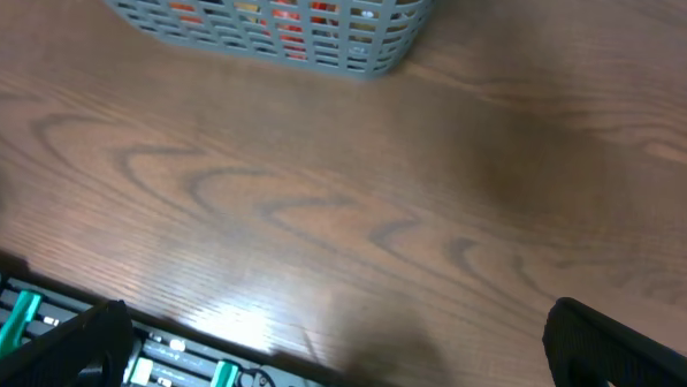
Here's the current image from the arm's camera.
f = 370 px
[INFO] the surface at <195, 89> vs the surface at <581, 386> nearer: the surface at <581, 386>
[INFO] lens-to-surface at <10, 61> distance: 47.4 centimetres
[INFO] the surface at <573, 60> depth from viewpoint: 49.7 centimetres
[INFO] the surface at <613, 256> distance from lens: 45.3 centimetres
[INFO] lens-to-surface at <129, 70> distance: 47.6 centimetres
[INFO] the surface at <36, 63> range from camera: 47.5 centimetres
